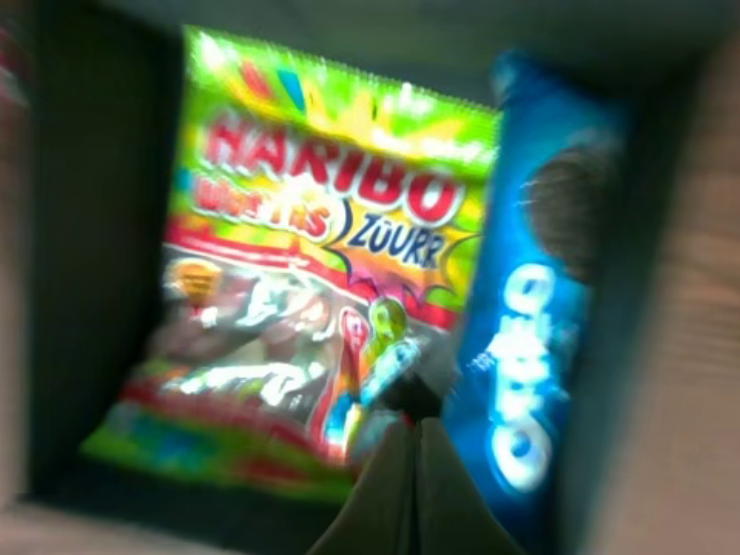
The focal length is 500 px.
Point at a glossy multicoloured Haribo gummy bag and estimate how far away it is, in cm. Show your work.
Pixel: (327, 208)
Opposite edges: (248, 481), (350, 69)
Span in the image = √((350 − 248)² + (481 − 69)²) = 424 px
Physical span ≈ 17.4 cm
Distance from the camera = focal length × physical span ÷ span in the image = 500 × 17.4 ÷ 424 = 20.5 cm
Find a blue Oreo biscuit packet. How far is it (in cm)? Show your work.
Pixel: (506, 410)
Opposite edges: (472, 291), (586, 308)
Span in the image = √((586 − 472)² + (308 − 291)²) = 115 px
Physical span ≈ 4.1 cm
Distance from the camera = focal length × physical span ÷ span in the image = 500 × 4.1 ÷ 115 = 17.8 cm
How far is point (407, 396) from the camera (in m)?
0.21
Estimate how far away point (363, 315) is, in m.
0.20
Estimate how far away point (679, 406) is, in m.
0.22
